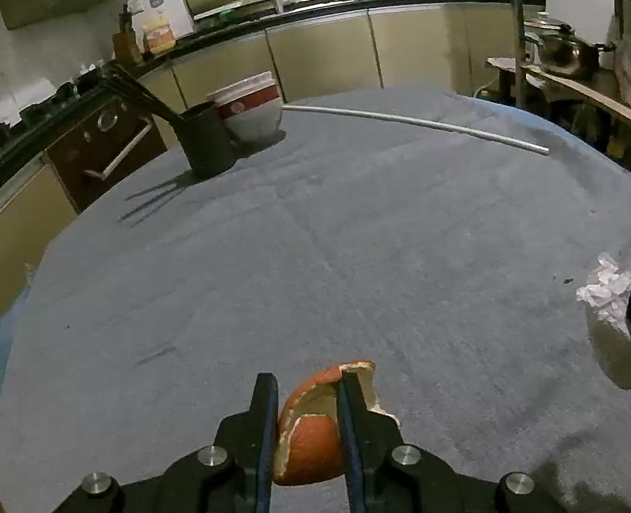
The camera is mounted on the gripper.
**Question:** Which is the closer of the two, pixel x=166, y=404 or the white rod at pixel x=426, y=123?
**Answer:** pixel x=166, y=404

**Question:** Report the depth value at the white-and-red bowl at pixel x=251, y=112. Measure in meters.
**Answer:** 0.553

**Question:** how far is pixel x=385, y=131 from the white rod at pixel x=426, y=123 in real life
Measure in meters.
**Answer:** 0.068

**Question:** Between the grey round table at pixel x=365, y=247 and pixel x=252, y=95, how far is it? Measure in meters.
**Answer:** 0.340

**Question:** Does pixel x=97, y=222 appear closer to the camera than the grey round table at pixel x=365, y=247 in this picture? (yes/no)
**Answer:** no

